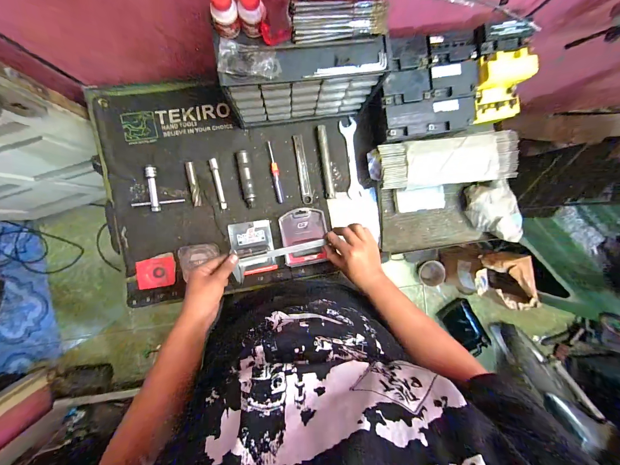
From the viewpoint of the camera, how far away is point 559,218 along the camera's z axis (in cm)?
97.5

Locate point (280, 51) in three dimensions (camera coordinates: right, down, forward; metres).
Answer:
(-0.050, -0.306, 0.446)

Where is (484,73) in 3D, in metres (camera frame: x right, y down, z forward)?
(0.382, -0.346, 0.578)

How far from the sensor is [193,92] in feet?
2.026

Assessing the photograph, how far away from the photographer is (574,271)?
102.3 cm

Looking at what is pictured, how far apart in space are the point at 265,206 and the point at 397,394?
1.663 feet

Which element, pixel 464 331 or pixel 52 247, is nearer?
pixel 52 247

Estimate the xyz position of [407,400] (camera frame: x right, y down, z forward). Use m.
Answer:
(0.091, 0.157, 0.247)

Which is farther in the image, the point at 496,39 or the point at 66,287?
the point at 66,287

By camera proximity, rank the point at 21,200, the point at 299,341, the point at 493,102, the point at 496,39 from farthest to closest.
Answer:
1. the point at 21,200
2. the point at 493,102
3. the point at 496,39
4. the point at 299,341

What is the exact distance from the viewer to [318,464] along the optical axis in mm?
204

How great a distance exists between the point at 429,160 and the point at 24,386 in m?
1.870

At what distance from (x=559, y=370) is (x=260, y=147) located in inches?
64.95

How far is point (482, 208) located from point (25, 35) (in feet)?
3.194

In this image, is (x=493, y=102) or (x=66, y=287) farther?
(x=66, y=287)

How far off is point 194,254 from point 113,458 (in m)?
0.391

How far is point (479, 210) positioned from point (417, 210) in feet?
0.495

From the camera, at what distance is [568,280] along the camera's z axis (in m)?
1.087

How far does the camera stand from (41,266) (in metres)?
1.284

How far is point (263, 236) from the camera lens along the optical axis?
665 millimetres

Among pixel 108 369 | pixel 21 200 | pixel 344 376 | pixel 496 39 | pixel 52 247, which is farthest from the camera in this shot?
pixel 108 369

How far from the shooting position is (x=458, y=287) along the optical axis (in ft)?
4.753

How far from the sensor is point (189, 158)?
24.80 inches
